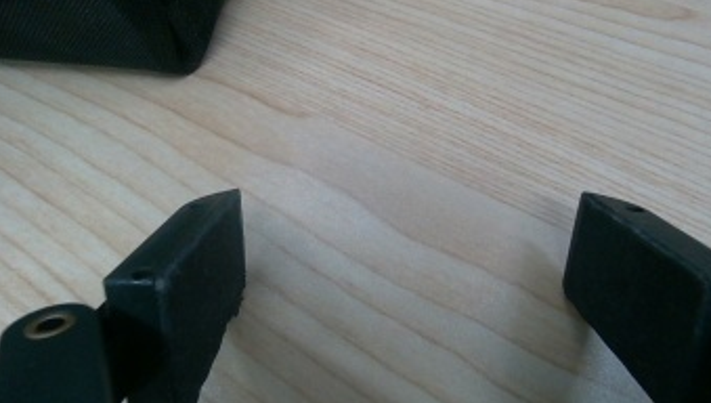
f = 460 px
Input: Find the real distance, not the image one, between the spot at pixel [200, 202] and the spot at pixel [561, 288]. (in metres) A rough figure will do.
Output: Best guess: 0.08 m.
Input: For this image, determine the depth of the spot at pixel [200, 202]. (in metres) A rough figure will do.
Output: 0.08 m.
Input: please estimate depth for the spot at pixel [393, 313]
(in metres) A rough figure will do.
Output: 0.10 m, roughly.
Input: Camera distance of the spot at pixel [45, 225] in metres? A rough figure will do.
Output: 0.11 m from the camera.
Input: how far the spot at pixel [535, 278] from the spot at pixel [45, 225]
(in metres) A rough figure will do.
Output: Approximately 0.12 m.
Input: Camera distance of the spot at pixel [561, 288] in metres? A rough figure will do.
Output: I'd estimate 0.10 m.
